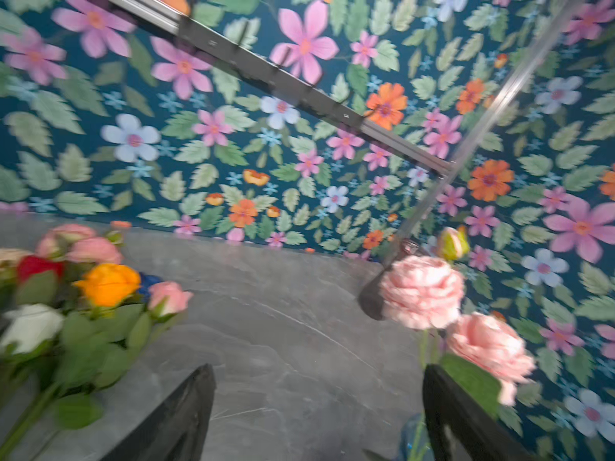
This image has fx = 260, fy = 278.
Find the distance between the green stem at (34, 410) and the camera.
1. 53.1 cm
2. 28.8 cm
2. 28.8 cm
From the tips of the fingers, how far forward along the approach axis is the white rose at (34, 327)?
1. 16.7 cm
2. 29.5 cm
1. 16.7 cm
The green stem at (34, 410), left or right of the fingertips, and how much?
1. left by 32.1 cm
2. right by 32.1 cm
1. left by 32.1 cm
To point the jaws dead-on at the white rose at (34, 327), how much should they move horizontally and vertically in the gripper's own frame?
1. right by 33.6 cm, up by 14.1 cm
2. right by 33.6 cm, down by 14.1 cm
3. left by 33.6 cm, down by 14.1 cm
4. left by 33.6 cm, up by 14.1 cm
3. left by 33.6 cm, down by 14.1 cm
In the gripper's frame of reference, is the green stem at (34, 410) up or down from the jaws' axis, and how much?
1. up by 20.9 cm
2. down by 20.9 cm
2. down by 20.9 cm
